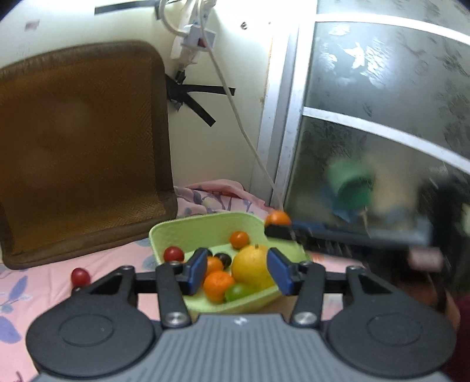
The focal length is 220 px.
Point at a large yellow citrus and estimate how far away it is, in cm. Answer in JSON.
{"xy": [250, 271], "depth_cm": 24.4}
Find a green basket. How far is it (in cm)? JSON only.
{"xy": [211, 231], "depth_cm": 35.1}
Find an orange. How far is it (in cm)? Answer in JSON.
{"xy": [216, 284], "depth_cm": 23.8}
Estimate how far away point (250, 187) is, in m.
0.65
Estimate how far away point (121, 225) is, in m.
0.35
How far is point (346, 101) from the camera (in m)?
0.43
